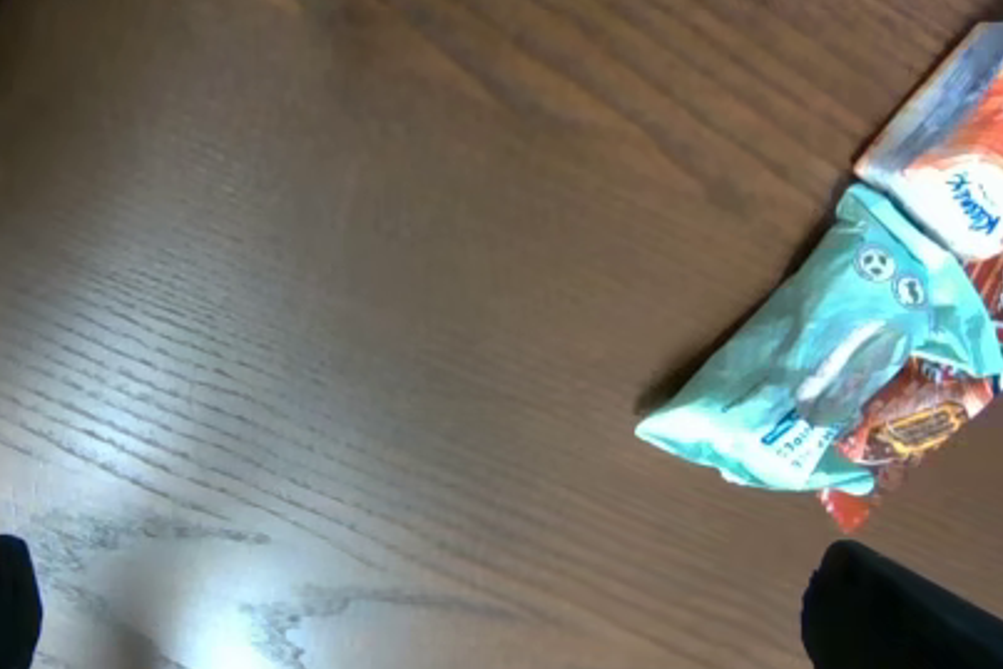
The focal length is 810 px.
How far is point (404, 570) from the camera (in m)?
0.320
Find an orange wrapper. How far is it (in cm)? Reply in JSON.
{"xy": [984, 135], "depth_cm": 27.9}
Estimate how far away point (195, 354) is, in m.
0.291
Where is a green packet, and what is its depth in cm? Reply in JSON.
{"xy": [877, 307], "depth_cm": 28.1}
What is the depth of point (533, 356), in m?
0.308
